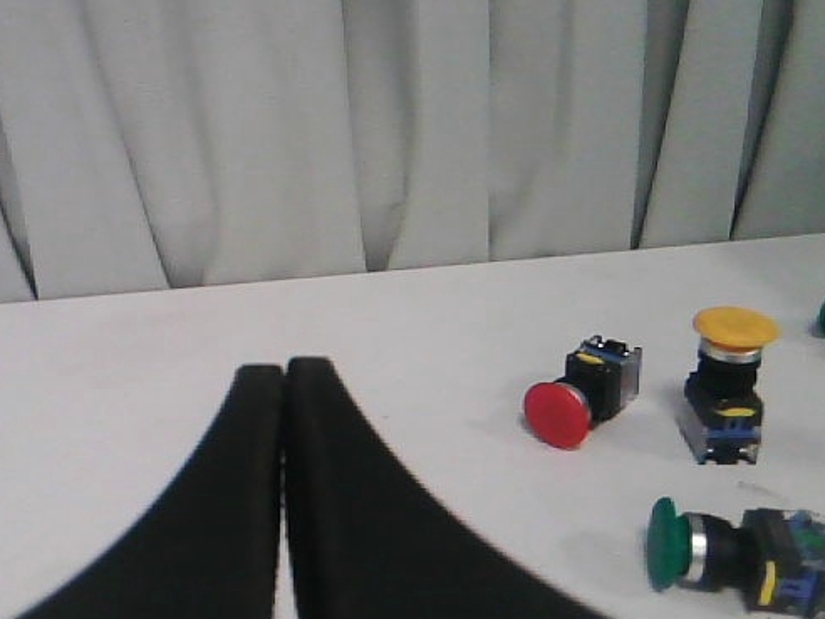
Query: If the photo were rotated 360 degrees, which side would the yellow button located at [731, 327] end up on, right or left?
Result: right
Query: If this image had been mistakenly mirrored left-to-right, on which side of the red button located at [554, 406] would the yellow button located at [731, 327] appear, left or right?
Result: left
Query: To push the red button located at [554, 406] off the farther of the photo's left and right edges, which side of it do I poke, left or right?
Result: right
